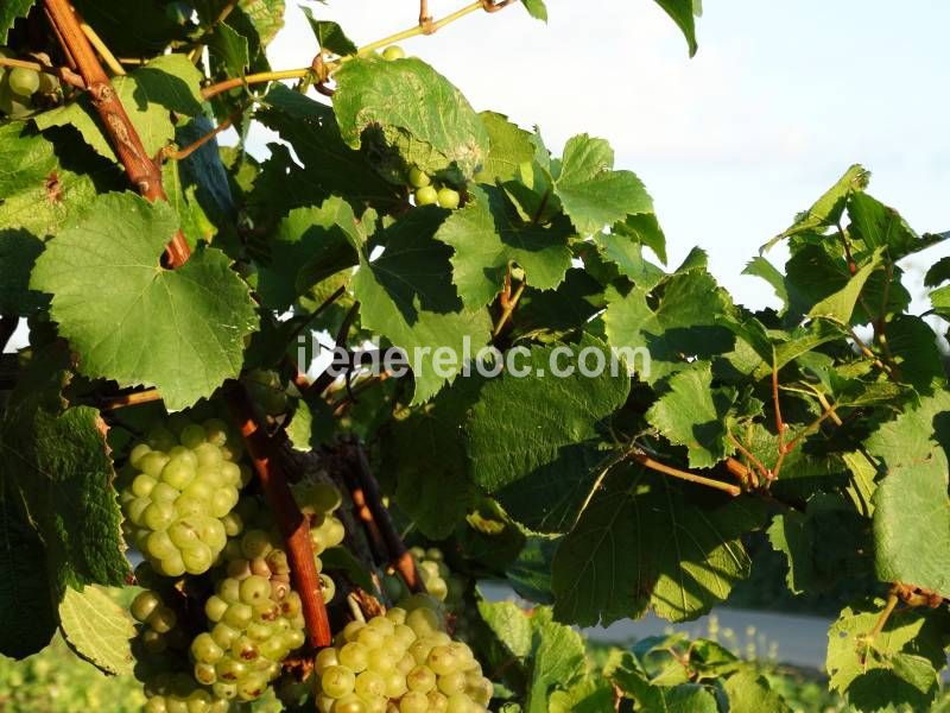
Operator: Not the length, the width: how wide is the vine leaf at 145,302?
Robot: To grasp the vine leaf at 145,302, the gripper must open about 4.3 in.
Operator: What would the bunch of green grapes at 260,600 measure tip to tip?
Robot: Physically, the bunch of green grapes at 260,600 is about 4.9 in in length.
Operator: Camera-to-brown woody vine stem at 285,519 range?
Robot: In this image, the depth of the brown woody vine stem at 285,519 is roughly 37.1 in.
